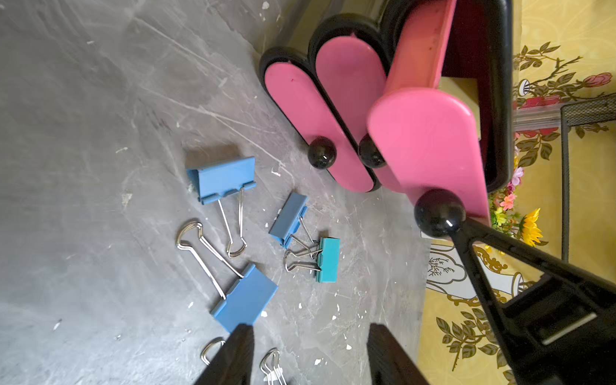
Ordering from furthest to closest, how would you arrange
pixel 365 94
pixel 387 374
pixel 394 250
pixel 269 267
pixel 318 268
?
1. pixel 394 250
2. pixel 318 268
3. pixel 269 267
4. pixel 365 94
5. pixel 387 374

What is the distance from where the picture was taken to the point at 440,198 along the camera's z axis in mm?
160

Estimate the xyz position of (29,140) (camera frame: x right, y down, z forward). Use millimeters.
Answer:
(-142, -25, 126)

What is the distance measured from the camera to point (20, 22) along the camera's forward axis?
124 mm

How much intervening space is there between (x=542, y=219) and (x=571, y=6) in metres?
0.43

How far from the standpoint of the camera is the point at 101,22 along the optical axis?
0.484 feet

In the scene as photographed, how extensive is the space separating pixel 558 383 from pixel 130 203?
255 millimetres

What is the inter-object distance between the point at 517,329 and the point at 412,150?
0.380 feet

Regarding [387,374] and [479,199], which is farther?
[479,199]

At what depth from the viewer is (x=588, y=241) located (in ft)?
1.86

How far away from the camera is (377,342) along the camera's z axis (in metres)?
0.08

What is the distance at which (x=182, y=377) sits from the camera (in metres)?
0.19

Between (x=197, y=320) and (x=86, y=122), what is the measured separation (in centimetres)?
14.7

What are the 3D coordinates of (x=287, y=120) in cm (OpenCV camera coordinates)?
(-2.1, -7.1, 26.5)

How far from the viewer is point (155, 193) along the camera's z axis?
171 millimetres

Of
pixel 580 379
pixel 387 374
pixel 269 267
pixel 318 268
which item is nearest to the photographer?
pixel 387 374

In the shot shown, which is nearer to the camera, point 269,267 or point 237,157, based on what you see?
point 237,157

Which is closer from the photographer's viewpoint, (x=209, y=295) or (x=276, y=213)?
(x=209, y=295)

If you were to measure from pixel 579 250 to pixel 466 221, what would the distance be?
66.3 cm

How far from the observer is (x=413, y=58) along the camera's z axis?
127 millimetres

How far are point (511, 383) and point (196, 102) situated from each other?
0.83 meters

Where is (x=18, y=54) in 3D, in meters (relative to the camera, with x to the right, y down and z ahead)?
(-0.143, -0.064, 0.123)

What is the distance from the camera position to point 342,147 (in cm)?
25.3
